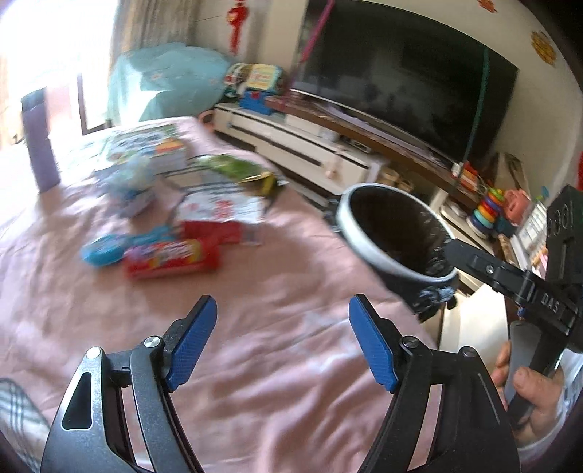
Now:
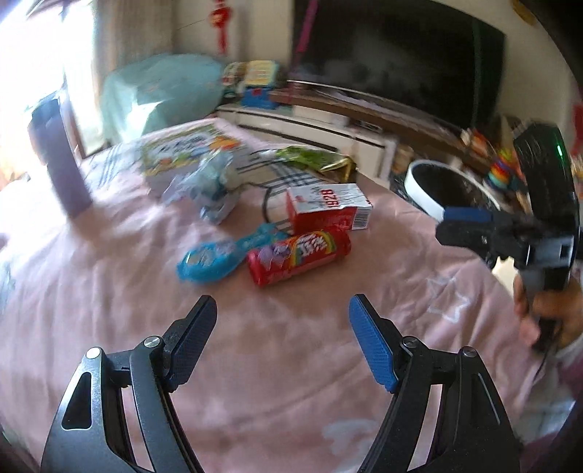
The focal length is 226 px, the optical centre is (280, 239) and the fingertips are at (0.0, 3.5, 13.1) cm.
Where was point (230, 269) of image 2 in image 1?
[116, 259]
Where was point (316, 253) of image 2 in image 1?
[179, 259]
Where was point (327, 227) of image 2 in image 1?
[208, 237]
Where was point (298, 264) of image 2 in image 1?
[160, 266]
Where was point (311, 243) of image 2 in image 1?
[176, 249]
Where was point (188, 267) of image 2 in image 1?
[89, 251]
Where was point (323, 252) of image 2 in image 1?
[187, 260]
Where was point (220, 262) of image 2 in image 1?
[109, 252]
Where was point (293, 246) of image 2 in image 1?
[159, 249]
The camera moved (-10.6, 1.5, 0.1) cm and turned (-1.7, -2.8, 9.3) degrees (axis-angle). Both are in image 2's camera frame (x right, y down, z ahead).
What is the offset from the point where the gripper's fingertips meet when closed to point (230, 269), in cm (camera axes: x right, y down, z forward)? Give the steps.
Match in image 1: (116, 259)
Lens distortion: too large to triangulate
Estimated depth ≈ 18.6 cm
Right of the camera = (x − centre x) × depth ÷ focal length = (230 − 280) × 18.6 ÷ 226 = -4.1 cm
Down from the camera = (y − centre y) × depth ÷ focal length = (269 − 239) × 18.6 ÷ 226 = 2.5 cm
From the fingertips = (right, down, depth) − fingertips = (-4.1, 2.5, 18.6) − (0.0, 3.5, 13.1) = (-4.1, -1.0, 5.5) cm
Between the fingers? no
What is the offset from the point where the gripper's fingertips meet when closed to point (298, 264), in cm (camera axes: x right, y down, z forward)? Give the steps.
Match in image 1: (160, 266)
Lens distortion: too large to triangulate
Estimated depth ≈ 17.9 cm
Right of the camera = (x − centre x) × depth ÷ focal length = (298 − 280) × 17.9 ÷ 226 = 1.4 cm
Down from the camera = (y − centre y) × depth ÷ focal length = (264 − 239) × 17.9 ÷ 226 = 2.0 cm
From the fingertips = (right, down, depth) − fingertips = (1.4, 2.0, 17.9) − (0.0, 3.5, 13.1) = (1.4, -1.5, 4.8) cm
Between the fingers? no
